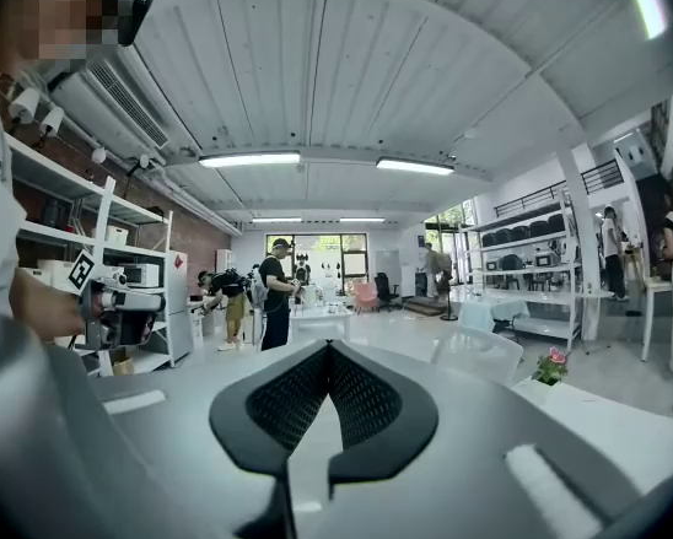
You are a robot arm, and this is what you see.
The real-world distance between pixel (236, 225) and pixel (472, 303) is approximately 226.7 inches.
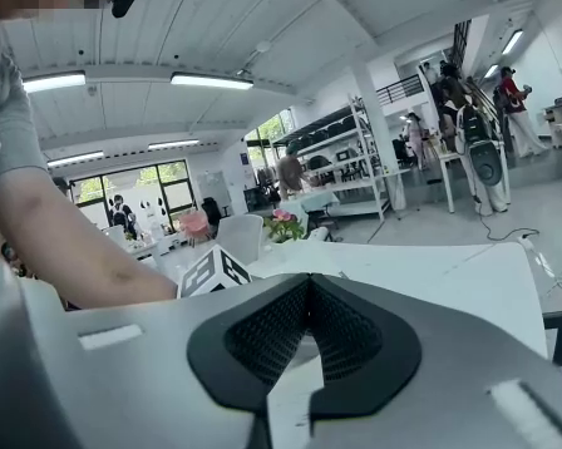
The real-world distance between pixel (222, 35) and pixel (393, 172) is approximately 116.4 inches.
